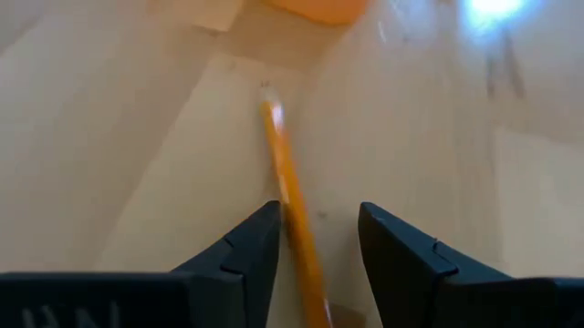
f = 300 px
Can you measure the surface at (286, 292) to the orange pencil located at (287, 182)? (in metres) 0.038 metres.
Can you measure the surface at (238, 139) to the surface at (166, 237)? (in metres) 0.046 metres.
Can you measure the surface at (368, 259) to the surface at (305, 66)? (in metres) 0.094 metres.
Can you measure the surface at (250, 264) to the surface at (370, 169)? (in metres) 0.072 metres.
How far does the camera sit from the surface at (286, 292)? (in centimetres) 9.7 centimetres.
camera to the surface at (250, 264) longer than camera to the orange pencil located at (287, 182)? No.
